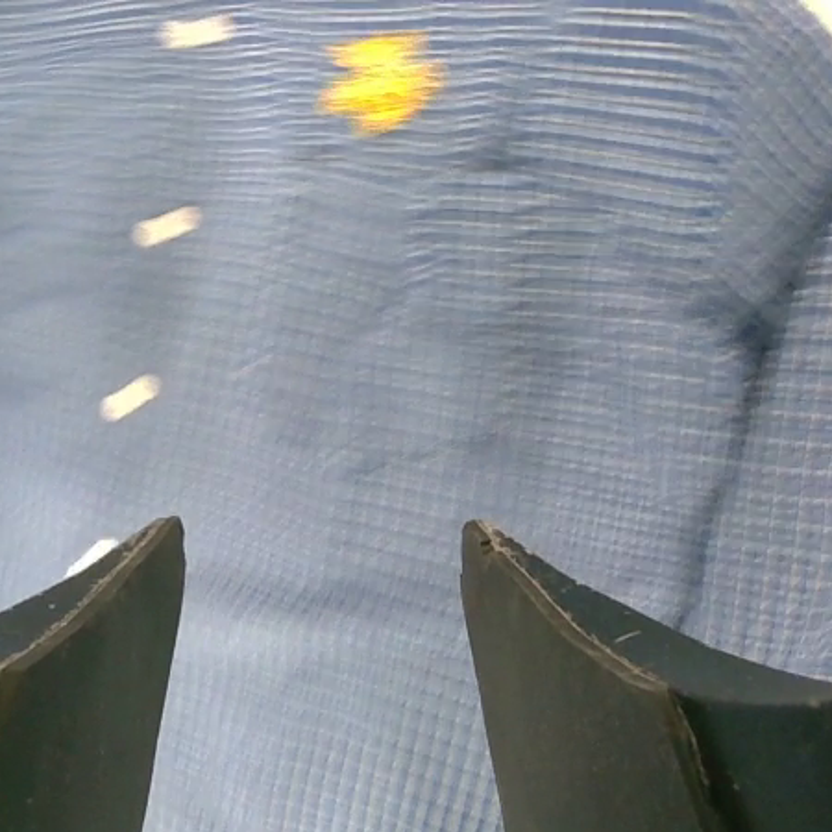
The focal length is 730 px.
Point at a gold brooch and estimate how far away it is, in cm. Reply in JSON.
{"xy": [389, 84], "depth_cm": 30.0}
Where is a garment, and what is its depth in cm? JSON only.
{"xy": [579, 309], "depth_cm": 27.3}
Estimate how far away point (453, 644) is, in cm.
29.4
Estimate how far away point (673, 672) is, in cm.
7.1
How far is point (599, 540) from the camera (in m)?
0.273
